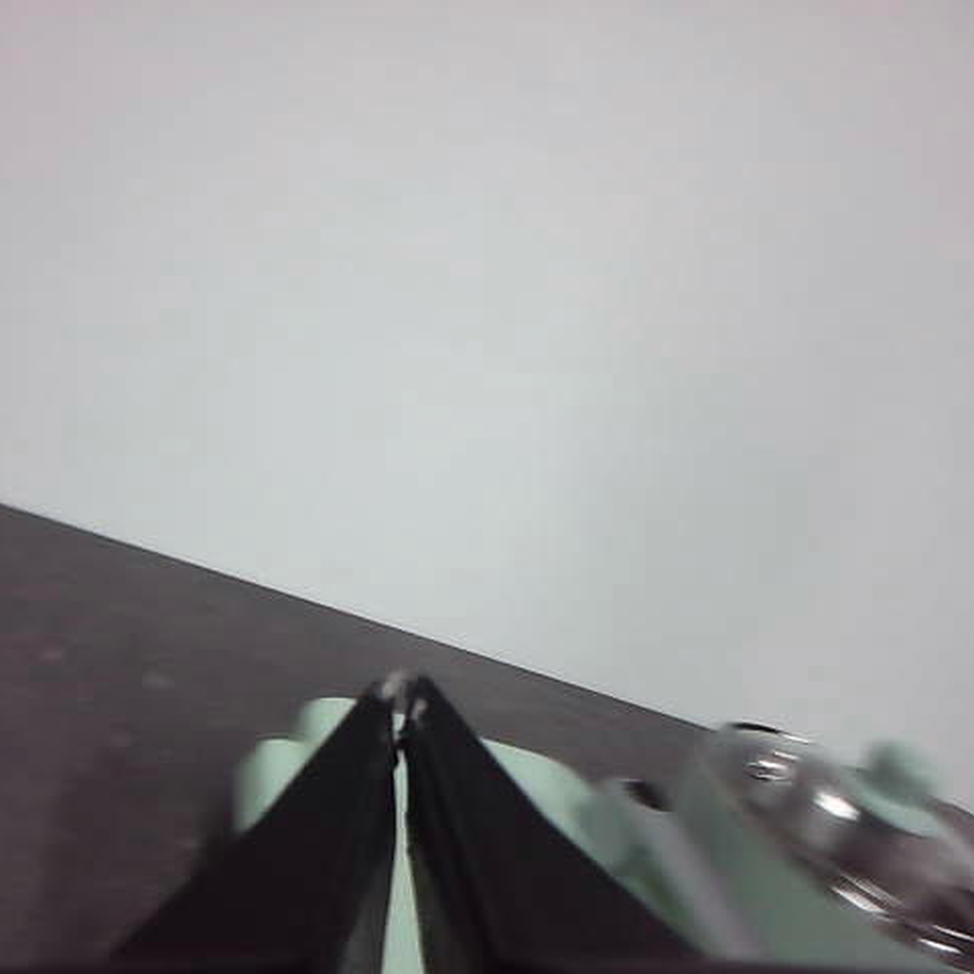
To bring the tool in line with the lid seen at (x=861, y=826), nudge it right.
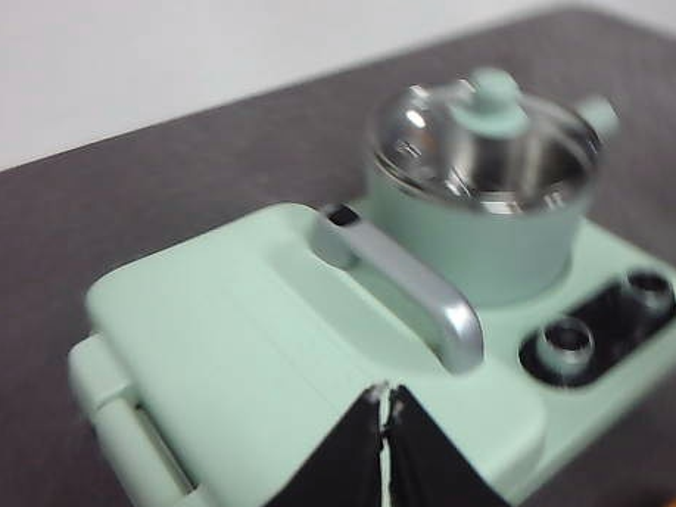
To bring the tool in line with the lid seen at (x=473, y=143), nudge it right.
